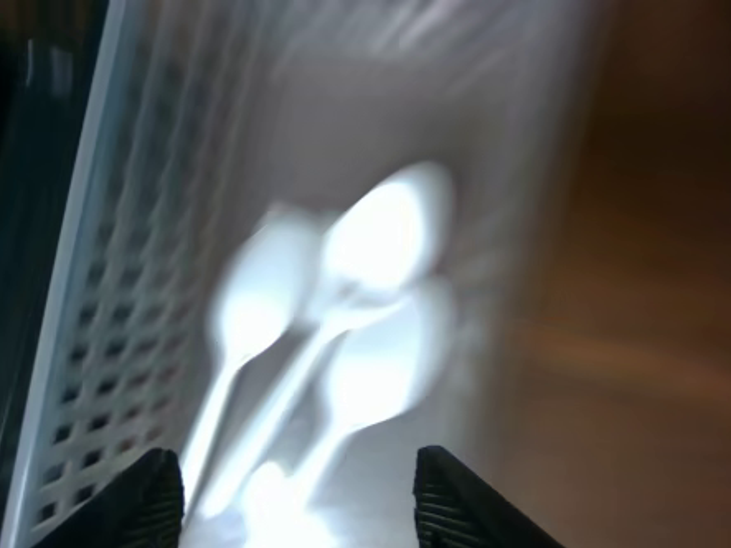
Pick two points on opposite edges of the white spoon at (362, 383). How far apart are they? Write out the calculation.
Real size ~ 3.3 cm
Edge pixels: (335, 353), (392, 417)
Size in pixels = sqrt((392 - 335)**2 + (417 - 353)**2) = 86 px
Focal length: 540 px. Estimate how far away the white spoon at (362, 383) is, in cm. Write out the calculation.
Depth = focal length * real size / size in pixels = 540 * 3.3 / 86 = 20.7 cm
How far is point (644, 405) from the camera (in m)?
0.19
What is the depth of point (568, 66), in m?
0.20
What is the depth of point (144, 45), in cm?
18.1
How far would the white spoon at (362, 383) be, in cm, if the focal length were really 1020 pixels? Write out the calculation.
Depth = focal length * real size / size in pixels = 1020 * 3.3 / 86 = 39.1 cm
